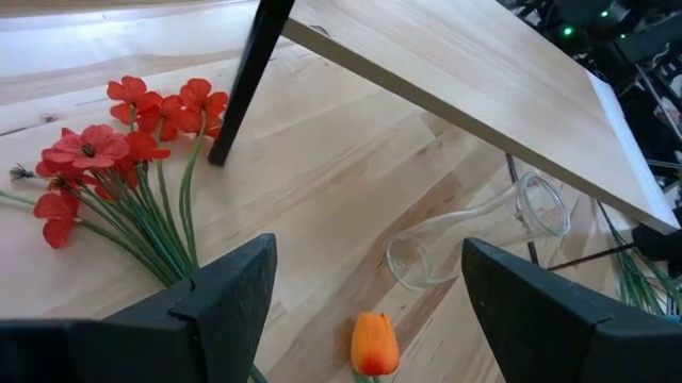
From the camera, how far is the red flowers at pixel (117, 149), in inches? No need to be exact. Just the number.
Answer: 8
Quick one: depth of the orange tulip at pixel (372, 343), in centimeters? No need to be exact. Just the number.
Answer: 25
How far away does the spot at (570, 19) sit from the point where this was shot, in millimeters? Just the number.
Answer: 503
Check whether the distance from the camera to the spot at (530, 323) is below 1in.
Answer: no
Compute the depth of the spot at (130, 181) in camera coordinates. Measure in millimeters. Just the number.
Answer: 227
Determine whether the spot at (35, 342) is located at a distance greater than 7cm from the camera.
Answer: no
